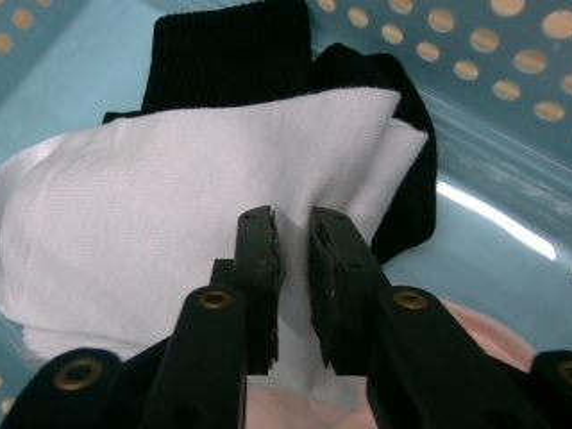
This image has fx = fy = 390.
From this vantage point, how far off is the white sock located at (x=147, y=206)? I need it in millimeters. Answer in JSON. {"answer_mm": 132}
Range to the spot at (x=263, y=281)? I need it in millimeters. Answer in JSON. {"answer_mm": 76}
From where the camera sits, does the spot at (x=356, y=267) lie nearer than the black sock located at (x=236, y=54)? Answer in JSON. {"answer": true}
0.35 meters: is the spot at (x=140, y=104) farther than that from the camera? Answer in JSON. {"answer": false}
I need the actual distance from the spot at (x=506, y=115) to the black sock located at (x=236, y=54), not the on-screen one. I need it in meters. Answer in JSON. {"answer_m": 0.106}
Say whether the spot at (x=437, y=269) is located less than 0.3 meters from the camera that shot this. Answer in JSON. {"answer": true}
